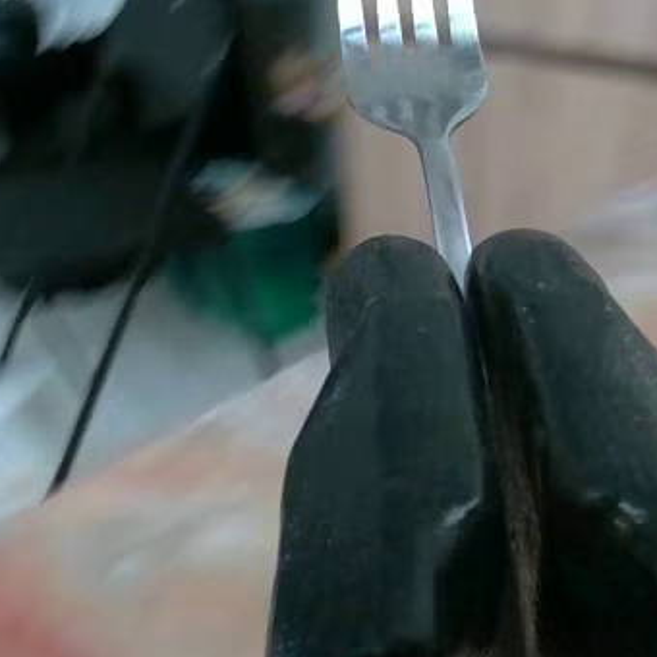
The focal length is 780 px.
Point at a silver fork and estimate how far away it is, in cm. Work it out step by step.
Pixel: (416, 85)
Opposite edges: (347, 82), (482, 60)
Size in the image = sqrt((482 - 347)^2 + (82 - 60)^2) = 137 px
Physical size: about 2.1 cm
Distance from the camera = focal length * physical size / size in the image = 780 * 2.1 / 137 = 12.0 cm
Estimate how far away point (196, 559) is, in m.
0.226
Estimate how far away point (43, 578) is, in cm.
22.2
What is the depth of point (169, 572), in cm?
22.2
